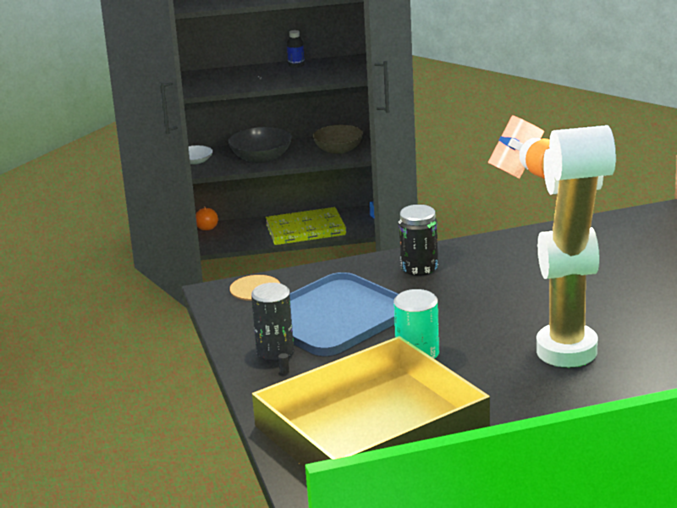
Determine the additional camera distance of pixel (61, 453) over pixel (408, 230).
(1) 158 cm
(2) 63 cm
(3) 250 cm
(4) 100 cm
4
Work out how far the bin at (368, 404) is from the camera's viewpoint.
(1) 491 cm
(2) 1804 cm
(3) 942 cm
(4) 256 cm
4
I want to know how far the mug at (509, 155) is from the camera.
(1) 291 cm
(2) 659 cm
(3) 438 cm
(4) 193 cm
1
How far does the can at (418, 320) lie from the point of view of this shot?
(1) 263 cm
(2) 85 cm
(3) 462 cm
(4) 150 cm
1
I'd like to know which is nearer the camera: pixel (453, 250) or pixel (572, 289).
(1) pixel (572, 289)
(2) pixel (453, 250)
1
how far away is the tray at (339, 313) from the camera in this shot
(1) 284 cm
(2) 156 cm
1
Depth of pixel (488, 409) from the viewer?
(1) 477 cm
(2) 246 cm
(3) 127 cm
2
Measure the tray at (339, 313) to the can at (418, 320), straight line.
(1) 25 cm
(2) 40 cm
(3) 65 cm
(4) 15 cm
1
